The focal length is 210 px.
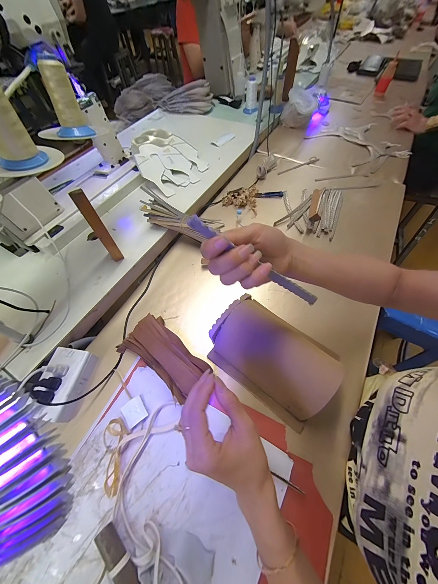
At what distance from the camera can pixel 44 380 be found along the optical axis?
368mm

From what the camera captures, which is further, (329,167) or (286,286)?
(329,167)

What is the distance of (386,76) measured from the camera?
98.9 centimetres

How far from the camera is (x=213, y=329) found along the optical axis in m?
0.359

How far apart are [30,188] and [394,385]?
32.57 inches

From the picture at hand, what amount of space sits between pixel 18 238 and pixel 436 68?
2347mm

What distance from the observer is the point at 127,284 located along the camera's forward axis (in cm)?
51.7

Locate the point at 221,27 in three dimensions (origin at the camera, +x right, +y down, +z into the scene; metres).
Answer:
(0.011, -1.048, 0.823)

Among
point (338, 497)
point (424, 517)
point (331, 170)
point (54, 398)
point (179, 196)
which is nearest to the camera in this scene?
point (424, 517)

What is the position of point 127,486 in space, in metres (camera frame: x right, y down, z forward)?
(-0.145, 0.308, 0.332)

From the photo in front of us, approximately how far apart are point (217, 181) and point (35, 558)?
861 mm

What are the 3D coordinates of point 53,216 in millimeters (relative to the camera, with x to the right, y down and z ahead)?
(-459, -210, 582)

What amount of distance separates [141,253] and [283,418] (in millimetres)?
481

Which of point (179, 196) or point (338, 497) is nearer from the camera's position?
point (338, 497)

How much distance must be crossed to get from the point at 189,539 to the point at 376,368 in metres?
0.448

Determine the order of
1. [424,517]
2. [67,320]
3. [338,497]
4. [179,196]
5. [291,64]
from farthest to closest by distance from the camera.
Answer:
[291,64] → [179,196] → [67,320] → [338,497] → [424,517]

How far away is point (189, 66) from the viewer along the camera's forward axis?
1196mm

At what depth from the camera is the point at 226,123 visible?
2.795 feet

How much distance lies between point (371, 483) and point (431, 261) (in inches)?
73.16

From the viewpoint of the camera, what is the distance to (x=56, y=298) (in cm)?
48.4

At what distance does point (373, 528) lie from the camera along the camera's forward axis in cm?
18.9

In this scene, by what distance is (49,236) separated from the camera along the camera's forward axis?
0.535 metres

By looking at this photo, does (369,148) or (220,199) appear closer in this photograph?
(220,199)
